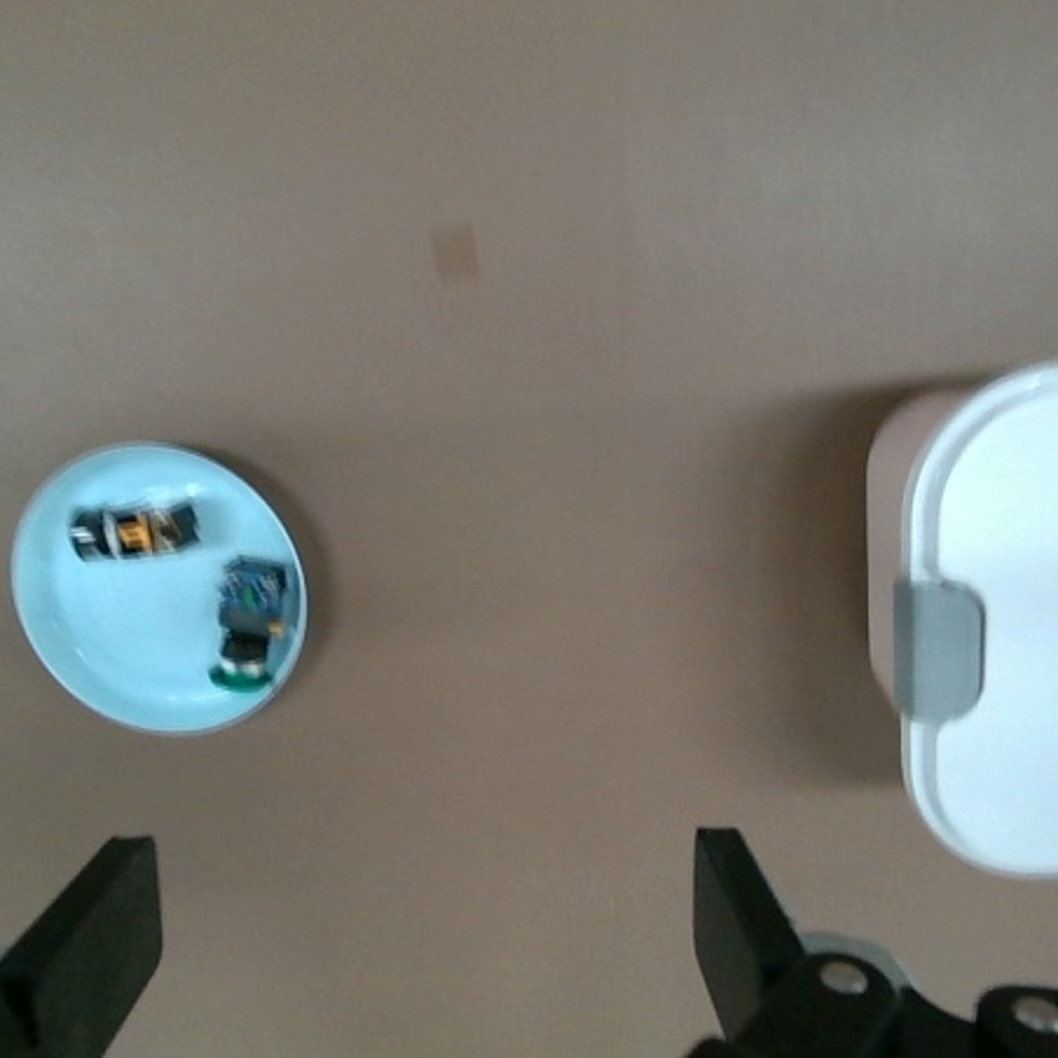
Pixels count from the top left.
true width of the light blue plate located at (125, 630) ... 18.5 centimeters
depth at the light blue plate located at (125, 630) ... 58.7 centimeters
